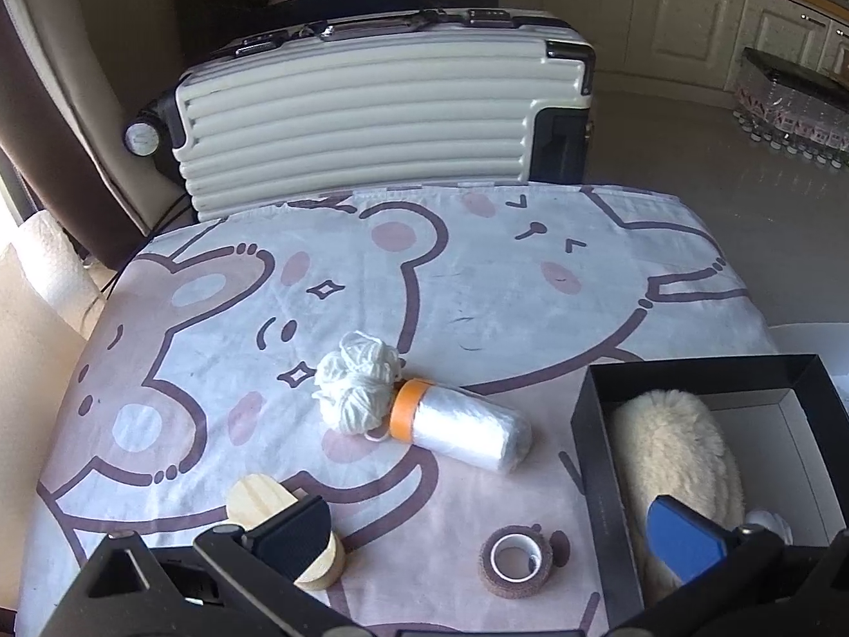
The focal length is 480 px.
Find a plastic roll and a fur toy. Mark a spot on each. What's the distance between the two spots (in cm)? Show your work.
Plastic roll: at (520, 538), depth ≈ 27.8 cm
Fur toy: at (670, 447), depth ≈ 26.0 cm
Gap in the image plane ≈ 10.1 cm
Depth gap = 27.8 - 26.0 = 1.8 cm
Distance = sqrt(gap in the image plane^2 + depth gap^2) = sqrt(10.1^2 + 1.8^2) = 10.3 cm
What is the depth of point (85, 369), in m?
0.380
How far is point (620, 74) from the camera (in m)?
1.128
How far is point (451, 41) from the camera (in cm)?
38.7
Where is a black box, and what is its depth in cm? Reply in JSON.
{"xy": [788, 430], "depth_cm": 34.8}
